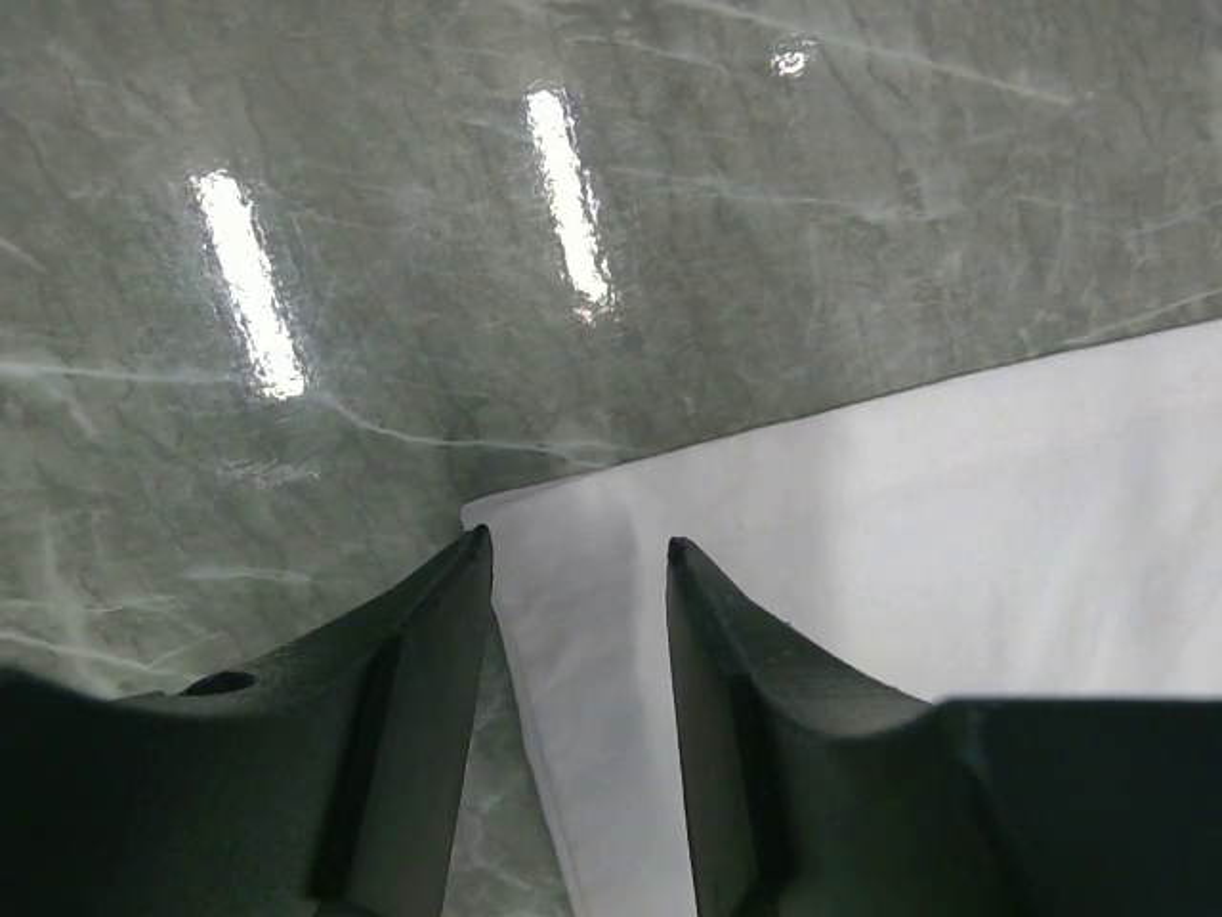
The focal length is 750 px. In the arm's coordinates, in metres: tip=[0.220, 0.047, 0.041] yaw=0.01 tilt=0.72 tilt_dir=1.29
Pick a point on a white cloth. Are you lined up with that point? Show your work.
White cloth: pixel (1003, 530)
Spot straight below the gripper: (551, 510)
Error right in the picture ≈ 0.126 m
Error up in the picture ≈ -0.010 m
Picture right, in the arm's axes = (cos(yaw), sin(yaw)) = (cos(0.01), sin(0.01)) = (1.000, 0.010)
Picture up, in the arm's axes = (-sin(yaw), cos(yaw)) = (-0.010, 1.000)
Move = error right × picture right + error up × picture up = 0.126 × (1.000, 0.010) + (-0.010) × (-0.010, 1.000) = (0.126, -0.009) m
New position = tip + move = (0.220, 0.047) + (0.126, -0.009) = (0.346, 0.038) m
Distance to move = √(0.126² + (-0.009)²) = 0.126 m
Lined up (within 0.02 m)? 0.126 ≥ 0.02, so no
